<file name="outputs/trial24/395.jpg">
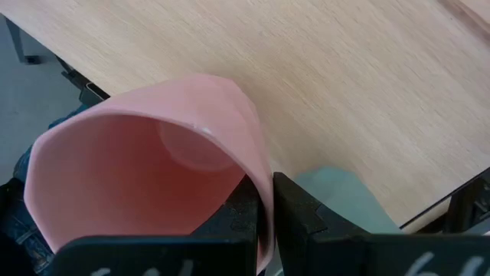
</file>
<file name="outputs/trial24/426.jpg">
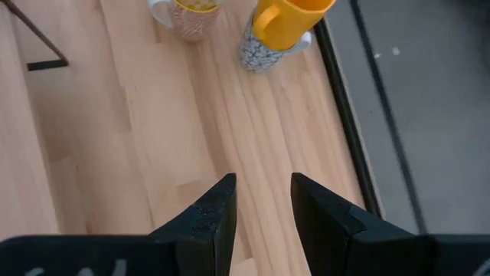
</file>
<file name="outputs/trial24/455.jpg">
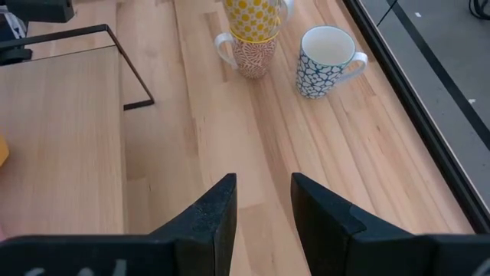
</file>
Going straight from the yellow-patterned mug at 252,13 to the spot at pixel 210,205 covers 34.2cm.
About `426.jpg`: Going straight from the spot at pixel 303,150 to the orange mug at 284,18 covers 25.4cm.
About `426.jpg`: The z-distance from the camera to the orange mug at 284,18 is 30.6cm.
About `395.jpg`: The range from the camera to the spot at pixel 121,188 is 12.9cm.
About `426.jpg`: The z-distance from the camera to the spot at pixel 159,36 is 43.1cm.
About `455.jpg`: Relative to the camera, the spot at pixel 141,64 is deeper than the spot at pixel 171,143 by 7.4cm.
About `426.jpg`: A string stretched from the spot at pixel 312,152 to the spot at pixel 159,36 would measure 35.0cm.
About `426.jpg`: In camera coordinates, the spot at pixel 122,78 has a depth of 40.5cm.
